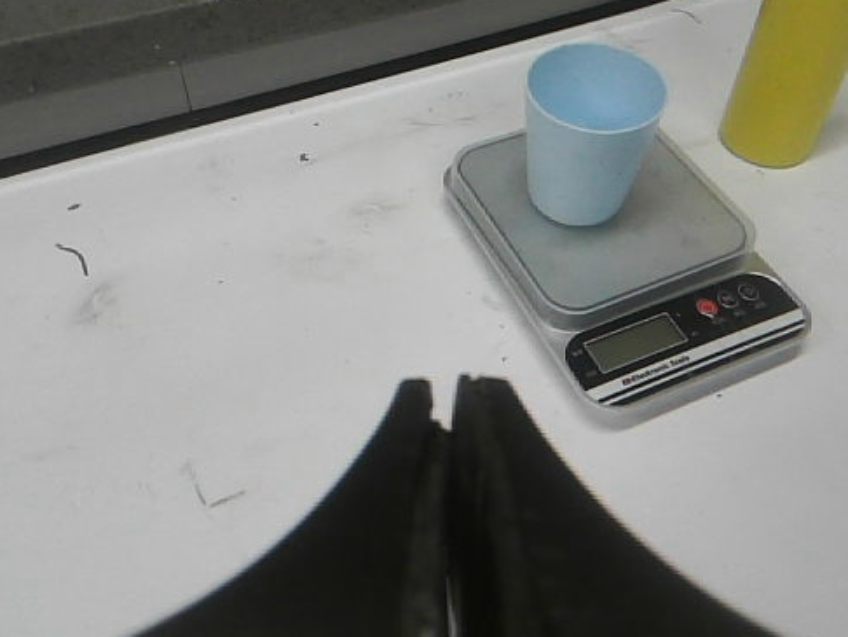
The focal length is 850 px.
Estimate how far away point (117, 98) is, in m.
0.562
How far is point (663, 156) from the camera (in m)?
0.539
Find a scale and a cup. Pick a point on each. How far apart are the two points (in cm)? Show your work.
Scale: pixel (656, 306), depth: about 47.4 cm
Cup: pixel (594, 93), depth: about 48.0 cm
Offset in the image plane: about 12.4 cm
Depth offset = 48.0 - 47.4 = 0.6 cm
Straight-line distance = sqrt(offset in the image plane^2 + depth offset^2) = sqrt(12.4^2 + 0.6^2) = 12.4 cm
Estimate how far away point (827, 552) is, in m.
0.406
